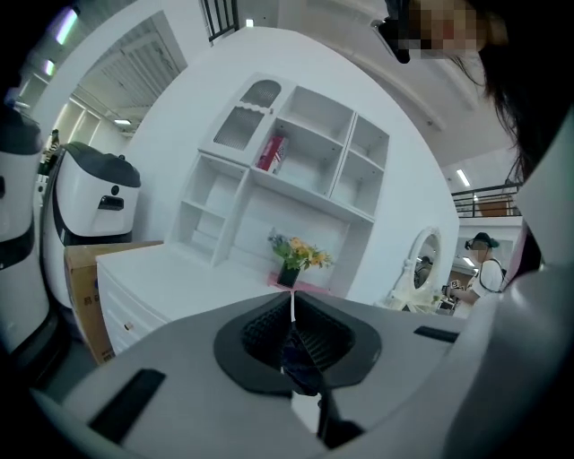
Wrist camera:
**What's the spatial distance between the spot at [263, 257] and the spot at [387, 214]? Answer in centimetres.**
About 100.5 centimetres

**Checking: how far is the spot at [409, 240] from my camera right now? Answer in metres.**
About 0.999 metres

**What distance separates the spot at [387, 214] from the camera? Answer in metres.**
About 0.951 metres

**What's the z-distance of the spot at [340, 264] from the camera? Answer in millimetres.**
About 843 millimetres

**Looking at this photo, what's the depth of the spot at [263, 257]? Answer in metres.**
About 0.842 metres

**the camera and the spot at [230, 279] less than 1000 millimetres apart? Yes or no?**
Yes

